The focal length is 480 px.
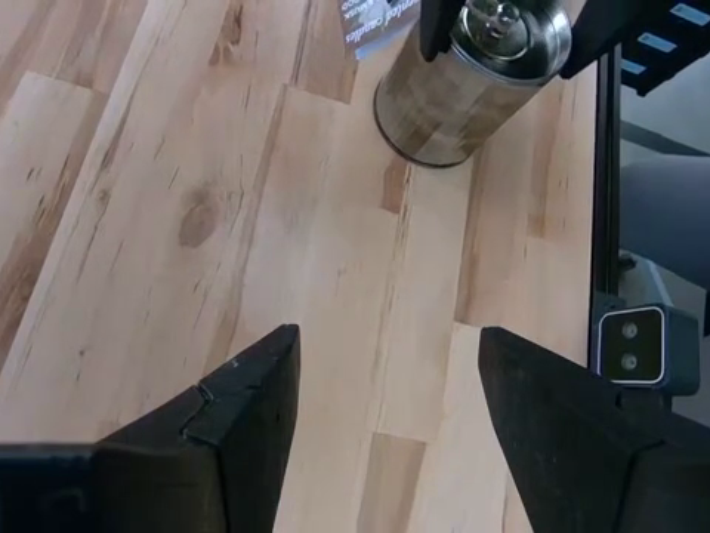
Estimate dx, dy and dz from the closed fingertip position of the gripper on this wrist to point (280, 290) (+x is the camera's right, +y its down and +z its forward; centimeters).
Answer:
(-4.9, -0.7, 15.3)

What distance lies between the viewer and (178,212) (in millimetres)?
258

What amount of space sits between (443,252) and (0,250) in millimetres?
237

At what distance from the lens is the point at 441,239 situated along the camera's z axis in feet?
0.980

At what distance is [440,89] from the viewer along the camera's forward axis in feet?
0.830

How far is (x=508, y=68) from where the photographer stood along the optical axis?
0.765 ft

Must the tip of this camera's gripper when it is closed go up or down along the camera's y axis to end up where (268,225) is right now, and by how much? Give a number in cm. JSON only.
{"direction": "up", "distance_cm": 4.3}

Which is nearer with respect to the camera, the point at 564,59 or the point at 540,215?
the point at 564,59

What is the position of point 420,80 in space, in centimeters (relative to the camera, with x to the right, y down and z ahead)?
(3.5, -10.0, 25.9)

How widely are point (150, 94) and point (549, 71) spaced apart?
21.5 centimetres

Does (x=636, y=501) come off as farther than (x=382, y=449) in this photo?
No

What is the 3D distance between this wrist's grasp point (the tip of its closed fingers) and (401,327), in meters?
0.169

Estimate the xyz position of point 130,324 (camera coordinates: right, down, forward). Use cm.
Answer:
(-11.2, 2.9, 23.7)

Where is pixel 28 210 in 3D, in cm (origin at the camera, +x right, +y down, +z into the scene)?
(-16.5, -2.8, 23.7)

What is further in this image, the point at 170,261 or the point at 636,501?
the point at 170,261

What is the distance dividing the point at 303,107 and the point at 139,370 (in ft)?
0.585

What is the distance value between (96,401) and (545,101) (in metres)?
0.345

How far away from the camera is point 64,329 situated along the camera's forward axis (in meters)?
0.228

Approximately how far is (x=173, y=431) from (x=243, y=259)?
206 mm

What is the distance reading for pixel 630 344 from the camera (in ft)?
0.907

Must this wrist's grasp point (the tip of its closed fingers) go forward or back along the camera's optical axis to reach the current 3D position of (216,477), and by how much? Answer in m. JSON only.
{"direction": "back", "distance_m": 0.051}

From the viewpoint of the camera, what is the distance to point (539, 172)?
13.13 inches

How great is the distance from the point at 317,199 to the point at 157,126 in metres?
0.098

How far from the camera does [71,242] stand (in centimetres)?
23.9

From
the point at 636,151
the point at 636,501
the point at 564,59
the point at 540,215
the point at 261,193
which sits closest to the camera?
the point at 636,501

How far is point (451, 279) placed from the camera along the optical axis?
0.294 metres

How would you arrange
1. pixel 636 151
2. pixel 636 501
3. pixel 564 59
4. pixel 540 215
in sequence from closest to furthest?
pixel 636 501
pixel 564 59
pixel 540 215
pixel 636 151
